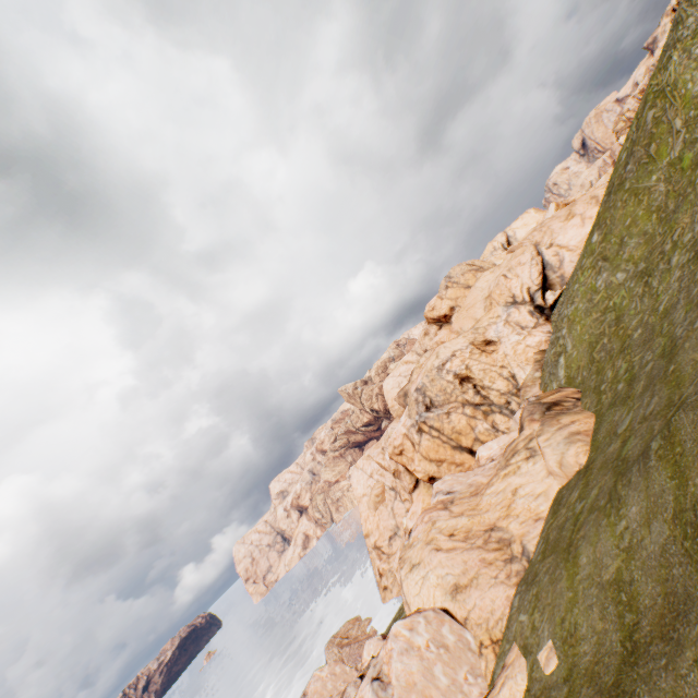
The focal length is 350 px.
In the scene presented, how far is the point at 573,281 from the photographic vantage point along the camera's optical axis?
34.7 metres

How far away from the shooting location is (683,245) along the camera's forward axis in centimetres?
2136

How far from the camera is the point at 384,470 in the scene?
68.9 metres

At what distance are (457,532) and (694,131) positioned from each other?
31.8 metres

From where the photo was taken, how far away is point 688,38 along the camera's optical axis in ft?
83.9

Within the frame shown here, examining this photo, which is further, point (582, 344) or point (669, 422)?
point (582, 344)

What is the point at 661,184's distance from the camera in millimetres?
26062

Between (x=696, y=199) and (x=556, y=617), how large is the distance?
25306 millimetres

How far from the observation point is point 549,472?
23125mm

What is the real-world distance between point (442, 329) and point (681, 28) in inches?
1841

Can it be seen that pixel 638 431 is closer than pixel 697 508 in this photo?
No

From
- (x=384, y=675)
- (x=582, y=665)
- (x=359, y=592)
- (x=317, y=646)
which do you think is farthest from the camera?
(x=359, y=592)

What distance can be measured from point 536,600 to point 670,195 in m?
28.2

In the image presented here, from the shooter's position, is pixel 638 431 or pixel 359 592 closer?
pixel 638 431

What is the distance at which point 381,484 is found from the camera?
70.1 m

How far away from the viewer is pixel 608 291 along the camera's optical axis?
28844 millimetres

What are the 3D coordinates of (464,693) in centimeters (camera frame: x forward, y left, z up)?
(1567, -517, -1545)

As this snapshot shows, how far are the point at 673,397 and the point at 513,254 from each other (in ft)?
136

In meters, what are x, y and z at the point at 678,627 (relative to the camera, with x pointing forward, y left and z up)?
(7.65, -7.23, -6.11)

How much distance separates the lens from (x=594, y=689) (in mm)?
9406

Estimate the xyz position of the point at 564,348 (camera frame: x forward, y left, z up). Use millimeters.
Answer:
(32188, -19866, 50)

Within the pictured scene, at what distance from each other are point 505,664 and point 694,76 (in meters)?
38.5

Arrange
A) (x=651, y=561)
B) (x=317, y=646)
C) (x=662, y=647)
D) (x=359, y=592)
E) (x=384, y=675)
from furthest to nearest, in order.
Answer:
(x=359, y=592)
(x=317, y=646)
(x=384, y=675)
(x=651, y=561)
(x=662, y=647)
